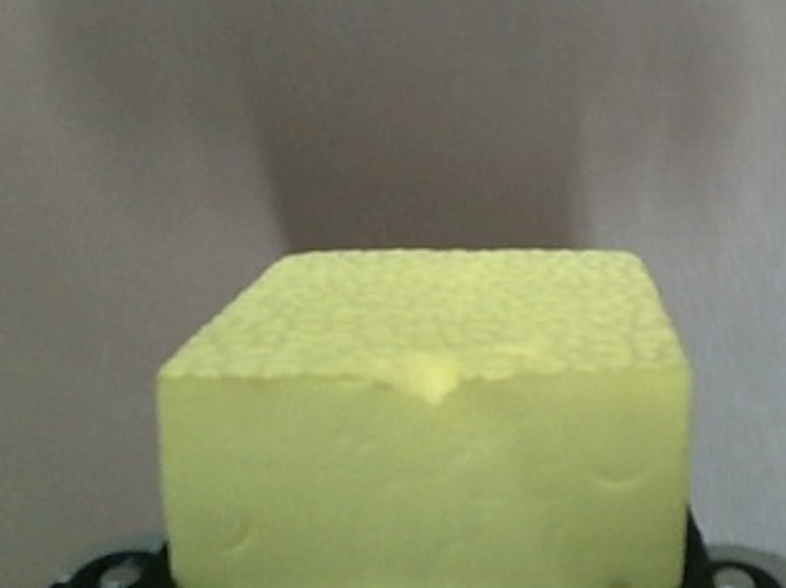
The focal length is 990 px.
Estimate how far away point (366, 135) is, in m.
0.214
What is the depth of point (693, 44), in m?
0.205
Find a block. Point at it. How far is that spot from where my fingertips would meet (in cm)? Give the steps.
Where the fingertips would meet: at (453, 521), depth ~ 16.4 cm
Block: at (424, 449), depth ~ 10.5 cm
Forward = object depth - fingertip depth = 10.5 - 16.4 = -5.9 cm
Right of the fingertips ~ 0.1 cm
Down from the fingertips ~ -3.0 cm
Straight-line distance = sqrt(forward**2 + right**2 + down**2) = sqrt((-5.9)**2 + 0.1**2 + (-3.0)**2) = 6.6 cm
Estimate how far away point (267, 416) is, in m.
0.104
